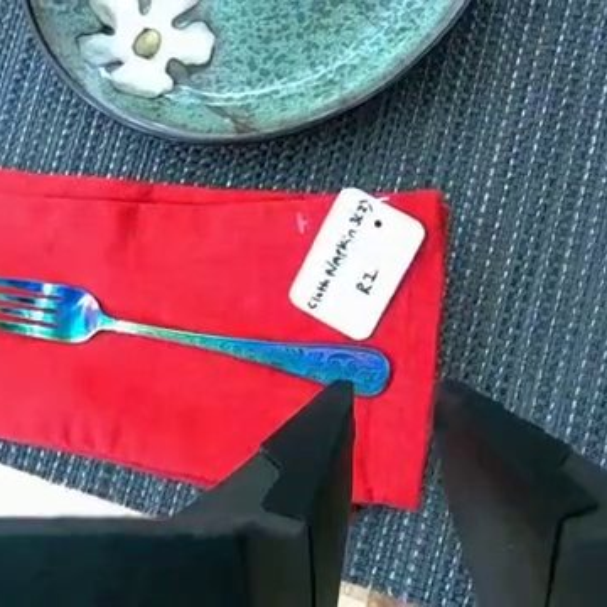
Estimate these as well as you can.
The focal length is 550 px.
Q1. Should the camera pan left to bring the iridescent fork @ (164, 329) to the centre of the shot?
A1. yes

Q2. Which side edge of the image, right or left, would the red napkin @ (139, 354) reach first if pushed sideways along the shortest route out?
A2. left

Q3. To back away from the iridescent fork @ (164, 329), should the gripper move toward the right or left side of the image?
A3. right

